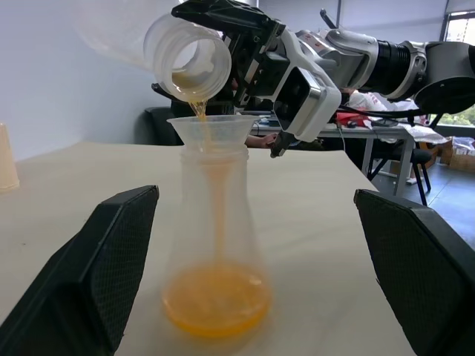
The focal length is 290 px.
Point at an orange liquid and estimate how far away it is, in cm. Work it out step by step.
Pixel: (213, 300)
Endpoints: (163, 303), (269, 296)
Apparent size = √((269 - 163)² + (303 - 296)²) = 106 px
Physical size ≈ 8.5 cm
Distance from the camera = focal length × physical size / apparent size = 290 × 8.5 / 106 = 23.3 cm
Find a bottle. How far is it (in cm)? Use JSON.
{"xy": [157, 52], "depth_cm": 17.4}
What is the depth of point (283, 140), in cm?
22.0
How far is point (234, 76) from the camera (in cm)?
21.5
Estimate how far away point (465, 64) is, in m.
0.29
